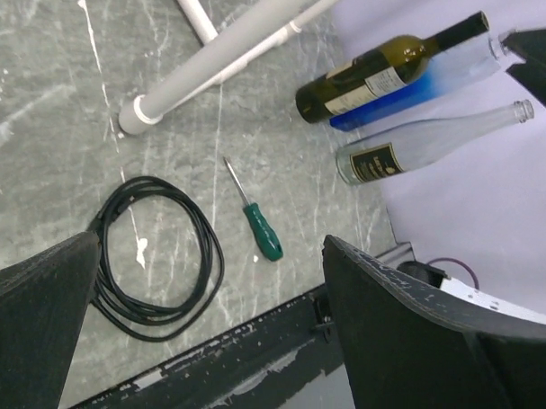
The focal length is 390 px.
Prompt: How far sideways must you move the gripper to be aligned with the screwdriver, in centimetres? Reply in plain English.
Response: The side-to-side move that centers the gripper on the screwdriver is 5.8 cm right.

Prompt: what's the forward distance to the screwdriver from the fingertips along the approach axis
Give it in centimetres. Reply in plain English.
Response: The gripper's remaining advance to be level with the screwdriver is 21.6 cm.

